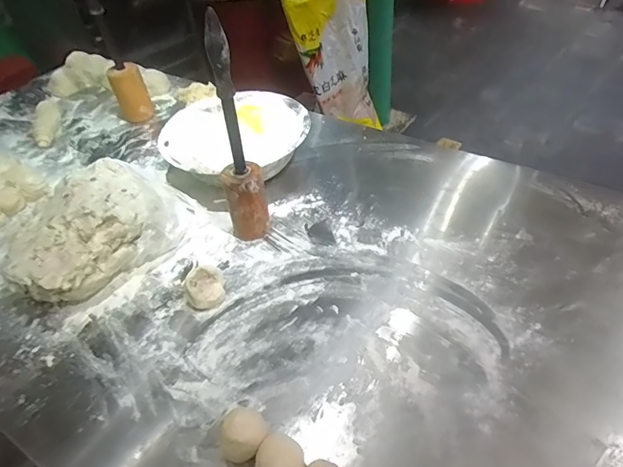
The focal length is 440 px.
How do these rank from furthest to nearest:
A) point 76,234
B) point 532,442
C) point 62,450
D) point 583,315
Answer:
point 76,234
point 583,315
point 62,450
point 532,442

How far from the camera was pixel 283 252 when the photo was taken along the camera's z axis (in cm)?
71.7

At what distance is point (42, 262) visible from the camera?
0.658 m

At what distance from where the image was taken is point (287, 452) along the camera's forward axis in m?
0.461

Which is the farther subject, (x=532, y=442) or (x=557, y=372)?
(x=557, y=372)

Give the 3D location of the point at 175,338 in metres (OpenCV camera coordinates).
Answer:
(-0.188, 0.145, 0.623)

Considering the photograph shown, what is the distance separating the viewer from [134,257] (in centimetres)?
70.5

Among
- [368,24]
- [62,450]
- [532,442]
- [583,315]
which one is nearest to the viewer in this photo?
[532,442]

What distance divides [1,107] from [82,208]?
32.36 inches

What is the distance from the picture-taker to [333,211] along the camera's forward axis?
778mm

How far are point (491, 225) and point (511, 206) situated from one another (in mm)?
59

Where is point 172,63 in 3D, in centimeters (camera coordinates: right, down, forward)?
(-61.5, -75.3, 197.7)

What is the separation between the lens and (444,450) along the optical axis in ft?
1.601

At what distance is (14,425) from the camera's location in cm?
55.7

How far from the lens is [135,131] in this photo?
1050 mm

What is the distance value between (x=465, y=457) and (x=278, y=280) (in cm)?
34.1

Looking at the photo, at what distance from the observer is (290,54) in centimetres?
221.9

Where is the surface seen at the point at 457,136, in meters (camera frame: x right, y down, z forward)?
(0.751, -0.500, 2.255)

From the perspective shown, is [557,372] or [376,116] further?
[376,116]

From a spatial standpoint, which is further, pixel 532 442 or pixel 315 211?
pixel 315 211

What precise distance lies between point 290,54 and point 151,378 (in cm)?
197.3

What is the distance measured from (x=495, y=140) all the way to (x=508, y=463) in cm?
204.2

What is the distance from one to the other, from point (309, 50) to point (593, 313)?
1677 millimetres
